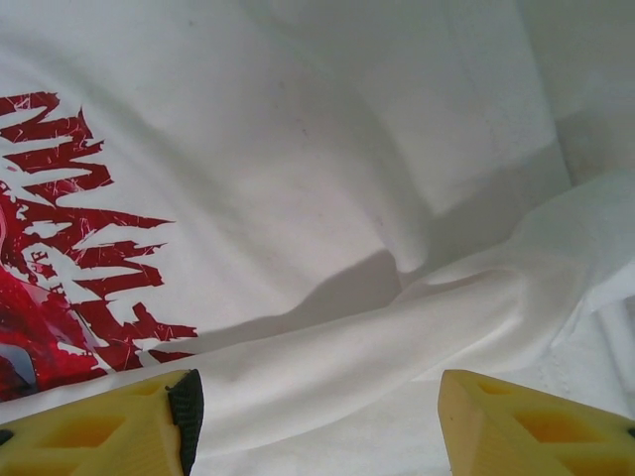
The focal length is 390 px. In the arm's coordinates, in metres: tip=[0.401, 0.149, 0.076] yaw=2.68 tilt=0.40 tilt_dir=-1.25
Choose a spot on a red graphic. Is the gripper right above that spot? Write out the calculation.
Red graphic: pixel (56, 334)
Going straight down, the gripper lands at: (366, 303)
Offset right in the image ≈ -0.162 m
Offset up in the image ≈ -0.030 m
Image right, in the arm's axes = (cos(yaw), sin(yaw)) = (cos(2.68), sin(2.68)) = (-0.895, 0.445)
Image up, in the arm's axes = (-sin(yaw), cos(yaw)) = (-0.445, -0.895)
Move = offset right * image right + offset up * image up = -0.162 * (-0.895, 0.445) + (-0.030) * (-0.445, -0.895) = (0.158, -0.045) m
New position = tip + move = (0.401, 0.149) + (0.158, -0.045) = (0.559, 0.104) m
Length of the move = sqrt(0.158^2 + (-0.045)^2) = 0.164 m
Lined up (within 0.02 m)? 0.164 >= 0.02, so no
